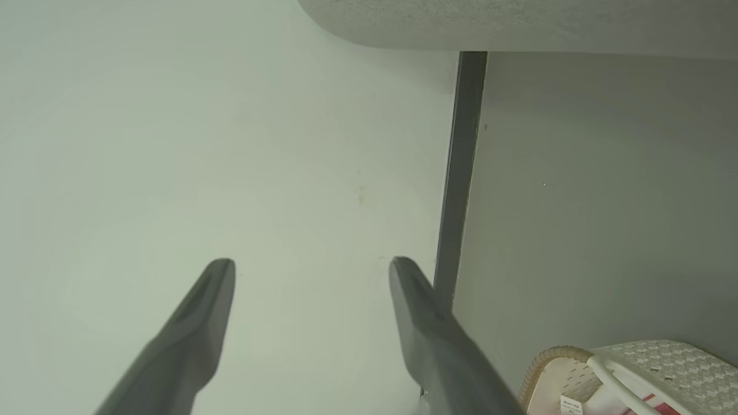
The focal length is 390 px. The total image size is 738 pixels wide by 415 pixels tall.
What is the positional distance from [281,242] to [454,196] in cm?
32.0

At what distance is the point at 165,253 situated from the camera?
566 millimetres

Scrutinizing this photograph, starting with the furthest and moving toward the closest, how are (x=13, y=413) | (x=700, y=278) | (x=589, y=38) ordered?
1. (x=13, y=413)
2. (x=700, y=278)
3. (x=589, y=38)

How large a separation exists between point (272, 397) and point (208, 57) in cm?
63.4

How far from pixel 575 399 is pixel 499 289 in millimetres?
262

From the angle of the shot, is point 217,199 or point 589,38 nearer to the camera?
point 589,38

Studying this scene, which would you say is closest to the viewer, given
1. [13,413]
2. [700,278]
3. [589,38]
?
[589,38]

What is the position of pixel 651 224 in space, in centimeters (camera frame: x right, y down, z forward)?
(30.4, 1.9, 44.6)

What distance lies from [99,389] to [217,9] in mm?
632

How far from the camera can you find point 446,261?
0.778 m

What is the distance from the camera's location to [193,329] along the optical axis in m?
0.081

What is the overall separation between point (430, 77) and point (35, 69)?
0.522 metres

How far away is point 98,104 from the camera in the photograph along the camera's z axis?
0.471 m

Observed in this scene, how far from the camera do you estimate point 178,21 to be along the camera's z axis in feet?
1.568

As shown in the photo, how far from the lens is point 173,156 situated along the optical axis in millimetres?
527

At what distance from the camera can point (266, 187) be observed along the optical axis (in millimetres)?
594

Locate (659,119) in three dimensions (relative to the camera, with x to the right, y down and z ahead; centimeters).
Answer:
(29.2, -8.7, 42.9)

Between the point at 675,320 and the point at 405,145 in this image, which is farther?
the point at 405,145

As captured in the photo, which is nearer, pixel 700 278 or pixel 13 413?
pixel 700 278

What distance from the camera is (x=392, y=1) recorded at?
0.866 feet

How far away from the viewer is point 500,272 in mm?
682

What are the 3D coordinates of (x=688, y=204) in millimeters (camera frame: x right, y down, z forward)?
(315, -2, 410)

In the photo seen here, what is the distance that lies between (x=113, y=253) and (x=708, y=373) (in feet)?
2.324
